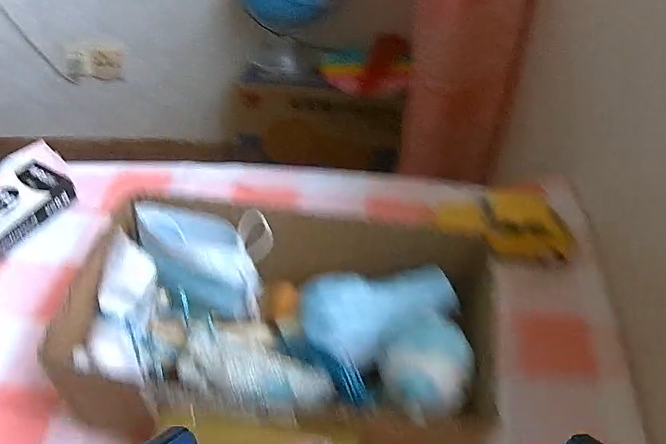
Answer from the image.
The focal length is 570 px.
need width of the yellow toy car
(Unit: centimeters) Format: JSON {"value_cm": 5.0}
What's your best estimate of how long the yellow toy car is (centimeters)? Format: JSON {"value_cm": 10.1}
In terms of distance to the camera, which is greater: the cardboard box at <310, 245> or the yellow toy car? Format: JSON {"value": "yellow toy car"}
